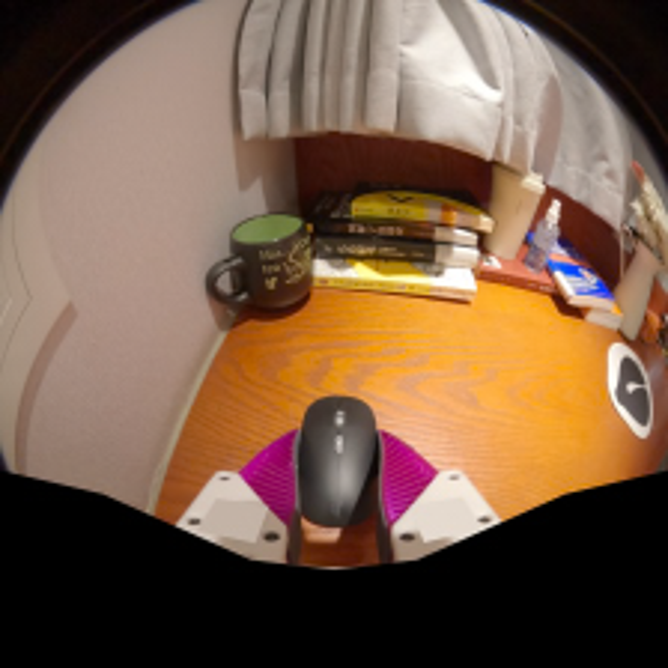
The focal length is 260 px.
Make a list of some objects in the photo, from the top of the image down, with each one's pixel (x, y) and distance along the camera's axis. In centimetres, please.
- beige paper cup: [514, 198]; 27.0 cm
- book: [404, 204]; 31.8 cm
- book: [332, 213]; 34.0 cm
- book: [326, 246]; 32.9 cm
- black mug: [269, 263]; 24.1 cm
- book: [511, 272]; 32.5 cm
- book: [386, 275]; 31.5 cm

